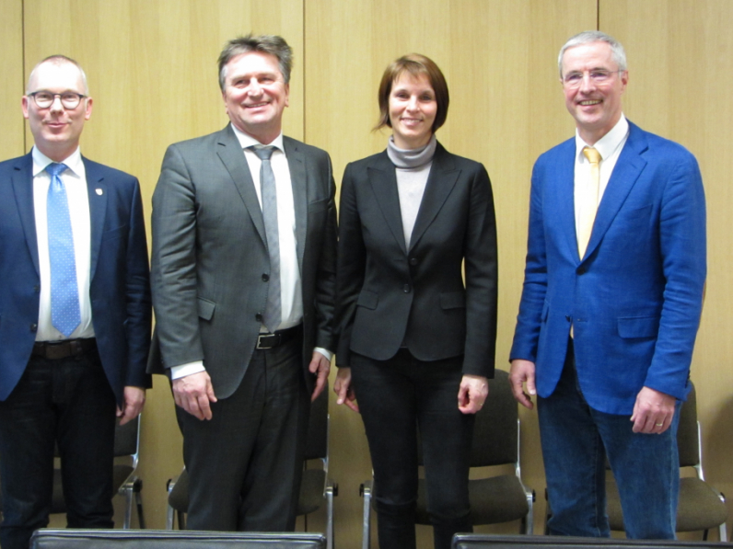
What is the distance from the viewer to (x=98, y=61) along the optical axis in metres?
3.32

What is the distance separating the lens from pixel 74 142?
2.38m

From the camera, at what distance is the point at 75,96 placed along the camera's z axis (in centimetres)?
232

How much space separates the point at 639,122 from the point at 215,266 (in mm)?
2202

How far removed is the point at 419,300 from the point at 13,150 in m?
2.21

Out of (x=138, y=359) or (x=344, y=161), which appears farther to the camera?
(x=344, y=161)

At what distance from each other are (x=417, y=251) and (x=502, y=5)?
64.1 inches

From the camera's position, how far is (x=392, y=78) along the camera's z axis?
2368mm

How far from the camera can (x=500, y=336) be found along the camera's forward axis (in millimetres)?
3448

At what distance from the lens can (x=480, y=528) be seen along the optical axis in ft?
11.3

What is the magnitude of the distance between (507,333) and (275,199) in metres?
1.60

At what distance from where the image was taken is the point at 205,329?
2.19 m

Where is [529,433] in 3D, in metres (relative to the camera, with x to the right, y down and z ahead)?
(0.77, 0.75, 3.44)

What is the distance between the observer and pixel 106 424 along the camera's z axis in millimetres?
2404

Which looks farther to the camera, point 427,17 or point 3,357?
point 427,17

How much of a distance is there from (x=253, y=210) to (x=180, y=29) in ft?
5.13

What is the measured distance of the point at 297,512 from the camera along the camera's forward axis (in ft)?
8.80

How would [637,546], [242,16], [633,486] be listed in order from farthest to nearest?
1. [242,16]
2. [633,486]
3. [637,546]

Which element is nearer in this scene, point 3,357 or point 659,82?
point 3,357

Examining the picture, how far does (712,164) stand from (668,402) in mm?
1817

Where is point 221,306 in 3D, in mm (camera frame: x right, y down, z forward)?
(-444, 99, 2186)

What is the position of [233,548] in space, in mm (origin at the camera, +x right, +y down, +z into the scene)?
(-250, 516, 1345)

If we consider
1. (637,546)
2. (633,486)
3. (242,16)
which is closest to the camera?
(637,546)
